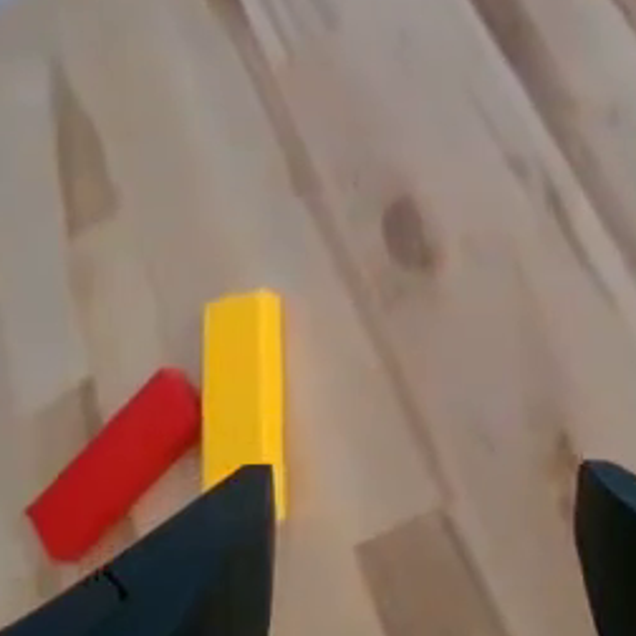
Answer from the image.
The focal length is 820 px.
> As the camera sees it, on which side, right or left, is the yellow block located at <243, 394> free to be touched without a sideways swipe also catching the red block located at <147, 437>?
Right
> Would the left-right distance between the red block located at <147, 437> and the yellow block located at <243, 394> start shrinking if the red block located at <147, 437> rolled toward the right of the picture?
Yes
